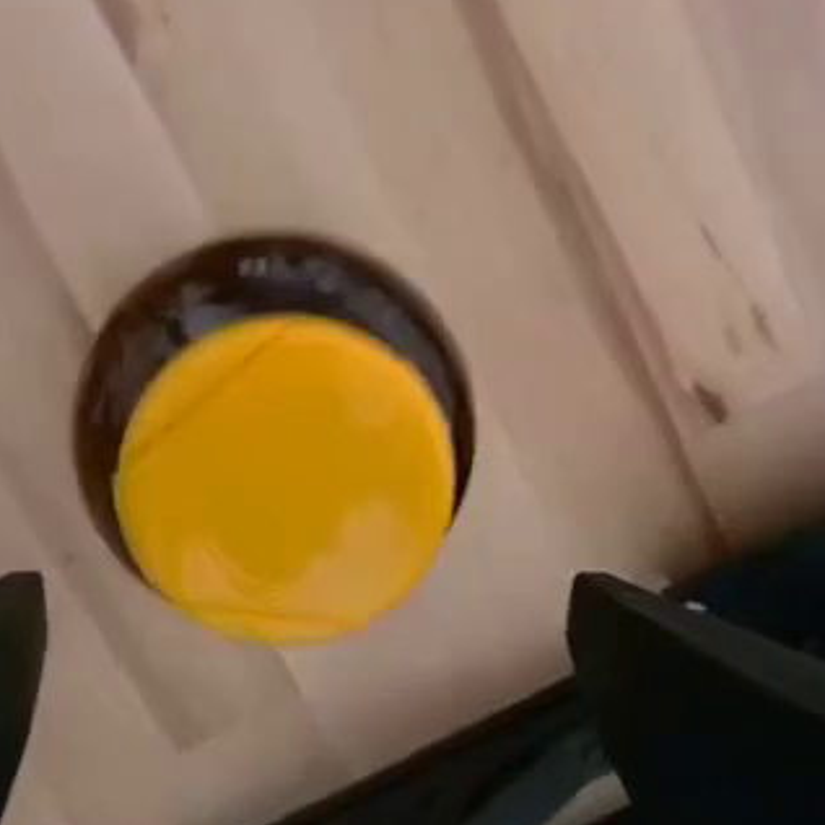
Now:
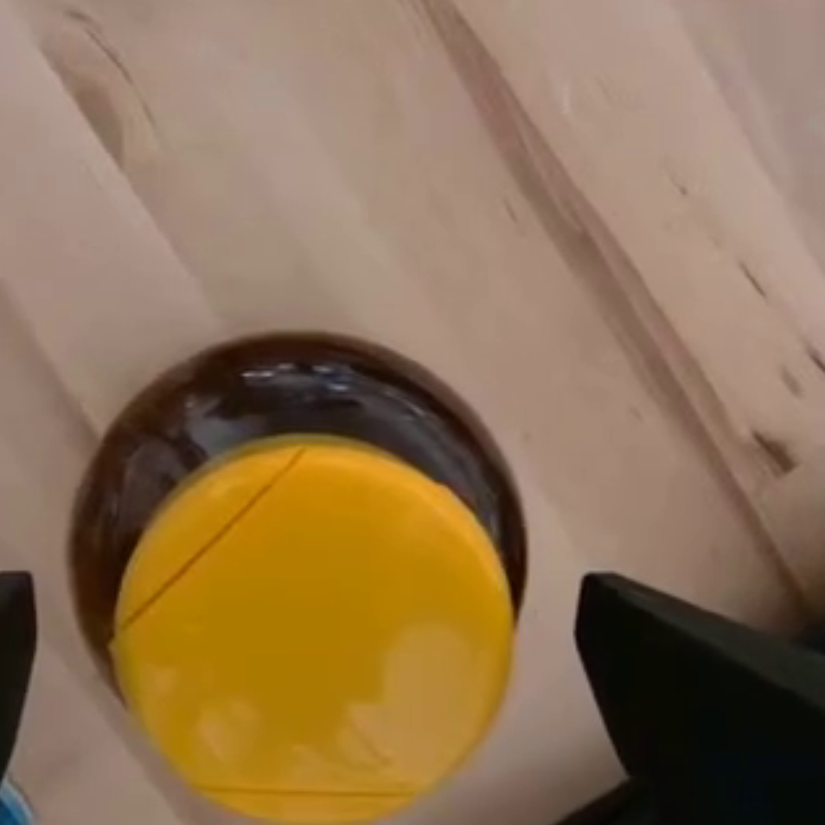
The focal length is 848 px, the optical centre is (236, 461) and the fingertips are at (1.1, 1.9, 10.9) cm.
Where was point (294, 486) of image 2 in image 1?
[277, 353]
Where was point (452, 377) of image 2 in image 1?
[428, 293]
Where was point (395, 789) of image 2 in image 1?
[342, 618]
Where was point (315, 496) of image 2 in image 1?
[294, 366]
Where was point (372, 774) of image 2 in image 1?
[324, 602]
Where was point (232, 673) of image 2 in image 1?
[214, 506]
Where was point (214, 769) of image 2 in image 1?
[198, 591]
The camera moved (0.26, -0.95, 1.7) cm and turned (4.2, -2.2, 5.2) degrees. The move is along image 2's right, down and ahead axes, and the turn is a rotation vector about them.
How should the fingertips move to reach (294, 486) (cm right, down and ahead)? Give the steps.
Match in image 1: (277, 353)
Lens distortion: small
With the camera's turn undone = (277, 353) rotated by (-4.2, 2.2, -5.2) degrees = (302, 411)
Parallax in y = 411 - 486 = -75 px
Pixels from centre = 411 - 461 = -50 px
Depth = (focal length * move down - pixels from centre * move ahead) / parallax = (848 * (-0.95) - (-50) * 1.7) / (-75) = (-805.6 - (-85)) / (-75) = -720.6 / (-75) = 9.6 cm
Right of the camera = (x - centre x) * depth / focal length = (294 - 236) * 9.6 / 848 = 0.7 cm
Down from the camera = (y - centre y) * depth / focal length = (486 - 461) * 9.6 / 848 = 0.3 cm
From the fingertips = (right, down, depth) - fingertips = (0.7, 0.3, 9.6) - (1.1, 1.9, 10.9) = (-0.4, -1.6, -1.3) cm
Is that point where the fingertips would close? no
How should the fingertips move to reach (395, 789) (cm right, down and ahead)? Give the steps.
Match in image 1: (342, 618)
Lens distortion: small
With the camera's turn undone = (342, 618) rotated by (-4.2, 2.2, -5.2) degrees = (394, 672)
Parallax in y = 672 - 789 = -117 px
Pixels from centre = 672 - 461 = 211 px
Depth = (focal length * move down - pixels from centre * move ahead) / parallax = (848 * (-0.95) - 211 * 1.7) / (-117) = (-805.6 - 358.7) / (-117) = -1164.3 / (-117) = 10.0 cm
Right of the camera = (x - centre x) * depth / focal length = (395 - 236) * 10.0 / 848 = 1.9 cm
Down from the camera = (y - centre y) * depth / focal length = (789 - 461) * 10.0 / 848 = 3.9 cm
From the fingertips = (right, down, depth) - fingertips = (1.9, 3.9, 10.0) - (1.1, 1.9, 10.9) = (0.8, 2.0, -0.9) cm
Is that point where the fingertips would close? maybe
